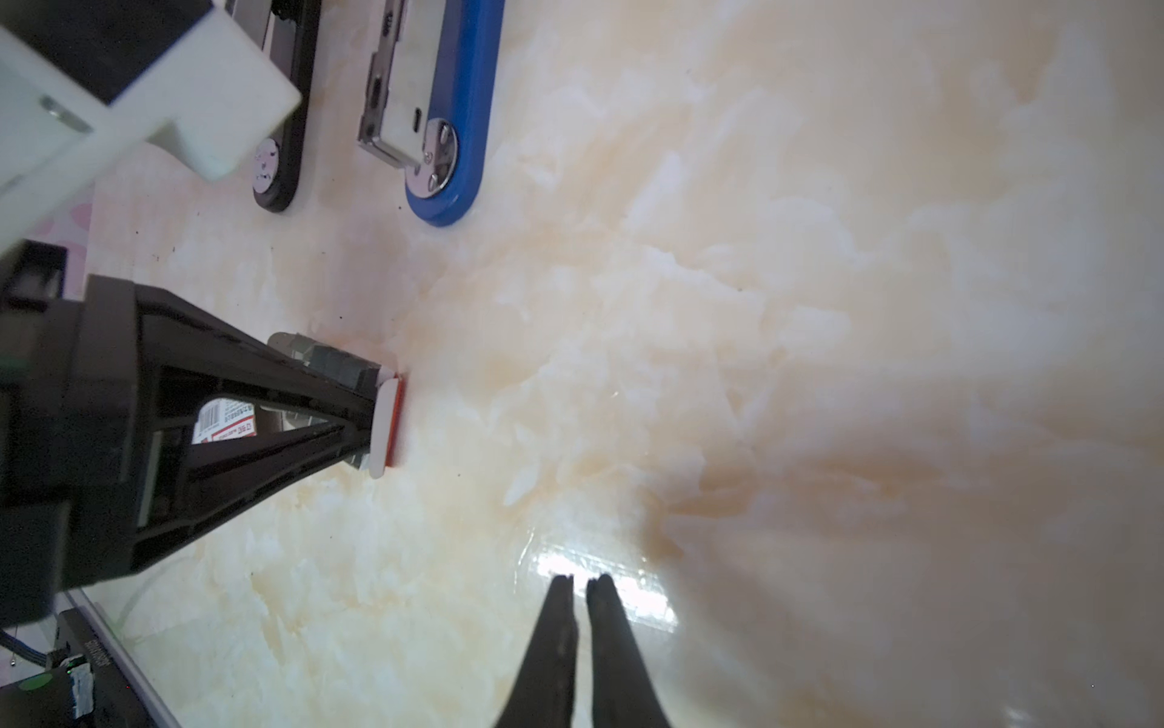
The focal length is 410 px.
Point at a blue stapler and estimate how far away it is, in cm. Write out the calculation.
Position in the image: (434, 59)
Endpoints: (365, 99), (489, 115)
Apparent size = √((489 - 365)² + (115 - 99)²) = 125 px
Physical size ≈ 4.2 cm
Depth = focal length · physical size / apparent size = 410 · 4.2 / 125 = 13.8 cm
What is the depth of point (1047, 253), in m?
0.079
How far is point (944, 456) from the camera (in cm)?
8.5
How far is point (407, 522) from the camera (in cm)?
16.4
